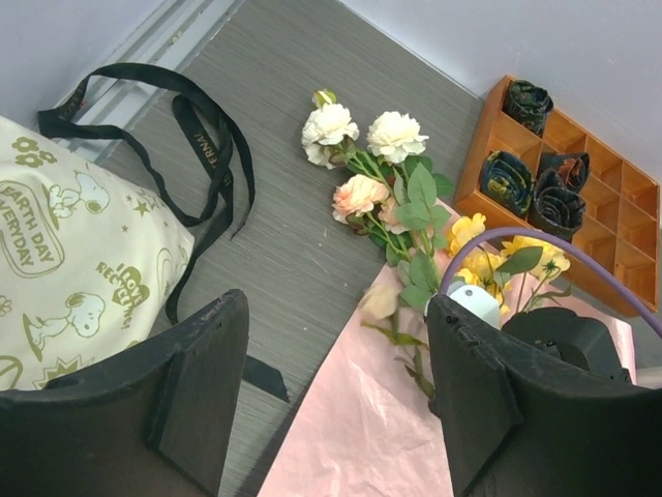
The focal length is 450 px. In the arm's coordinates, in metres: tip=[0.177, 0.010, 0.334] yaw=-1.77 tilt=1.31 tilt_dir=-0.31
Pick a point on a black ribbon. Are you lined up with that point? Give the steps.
Black ribbon: at (192, 103)
Going straight down, the gripper lands at: (202, 397)
Error right in the image ~ -0.055 m
Error up in the image ~ 0.322 m
Image right, in the arm's axes = (cos(yaw), sin(yaw)) = (cos(-1.77), sin(-1.77)) = (-0.198, -0.980)
Image up, in the arm's axes = (-sin(yaw), cos(yaw)) = (0.980, -0.198)
Move = error right * image right + error up * image up = -0.055 * (-0.198, -0.980) + 0.322 * (0.980, -0.198) = (0.326, -0.010) m
Target = tip + move = (0.177, 0.010) + (0.326, -0.010) = (0.503, 0.000) m
Length of the move = sqrt(0.326**2 + (-0.010)**2) = 0.326 m
Lined up (within 0.02 m)? 0.326 >= 0.02, so no
